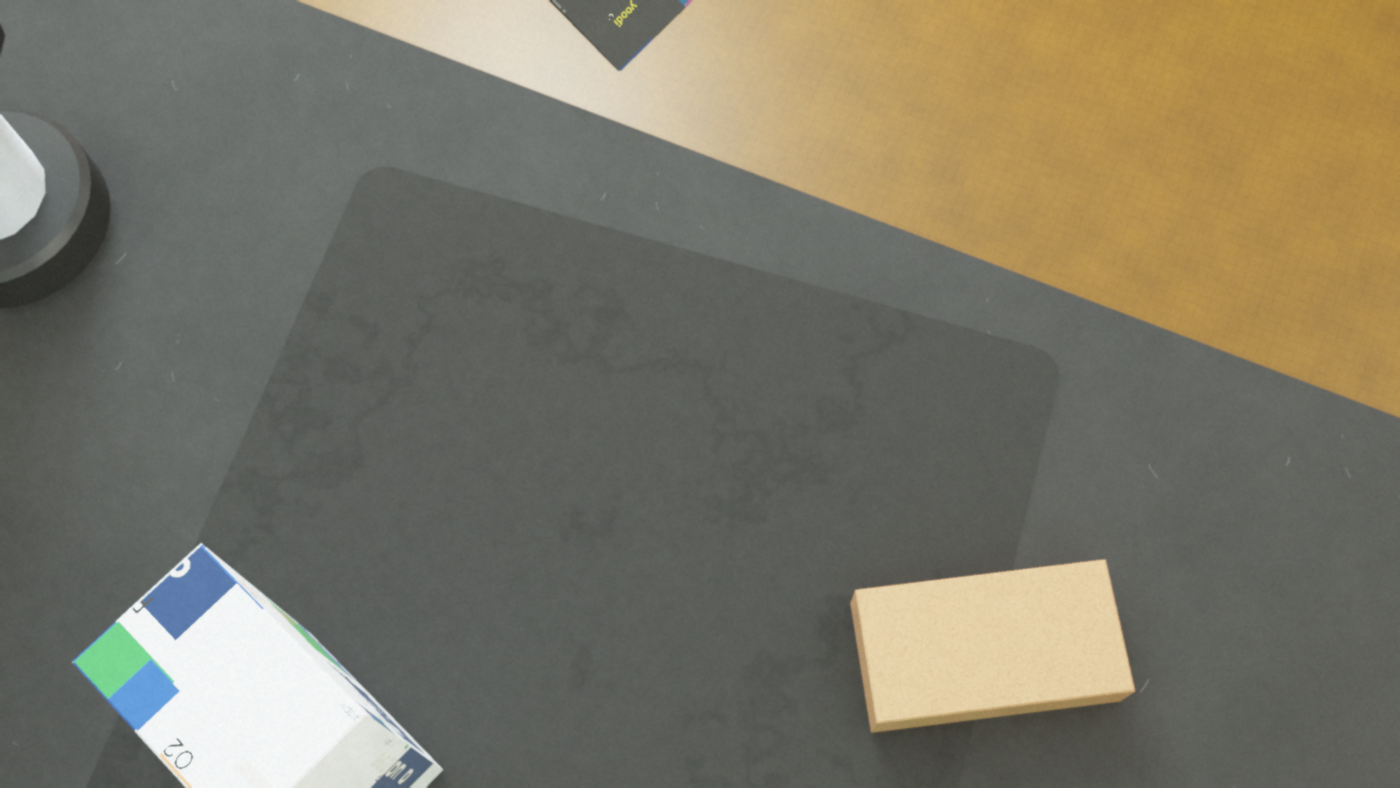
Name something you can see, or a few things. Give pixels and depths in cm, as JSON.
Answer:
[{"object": "box", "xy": [990, 646], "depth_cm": 68.6}]

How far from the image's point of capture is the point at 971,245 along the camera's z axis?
1.531 m

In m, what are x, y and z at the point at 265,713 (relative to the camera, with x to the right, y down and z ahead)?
(-0.157, 0.116, 0.546)

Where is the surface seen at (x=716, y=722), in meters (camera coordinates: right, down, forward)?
(0.008, 0.153, 0.703)

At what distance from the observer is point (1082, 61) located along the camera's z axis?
1607 mm

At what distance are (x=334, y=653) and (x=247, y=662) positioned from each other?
0.167 m

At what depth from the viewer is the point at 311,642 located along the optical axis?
25.71 inches

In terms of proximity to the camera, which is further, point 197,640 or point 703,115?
point 703,115

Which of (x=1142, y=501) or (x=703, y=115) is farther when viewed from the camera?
(x=703, y=115)

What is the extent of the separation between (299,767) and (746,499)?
0.901 feet

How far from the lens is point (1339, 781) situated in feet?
2.267

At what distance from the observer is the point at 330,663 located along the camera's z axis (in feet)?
2.096

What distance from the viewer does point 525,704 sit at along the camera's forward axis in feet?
2.321

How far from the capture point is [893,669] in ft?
2.239

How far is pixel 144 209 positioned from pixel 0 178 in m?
0.087

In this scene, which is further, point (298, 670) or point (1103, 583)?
point (1103, 583)

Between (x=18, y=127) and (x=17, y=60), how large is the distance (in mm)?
77

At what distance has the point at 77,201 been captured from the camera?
76.7cm
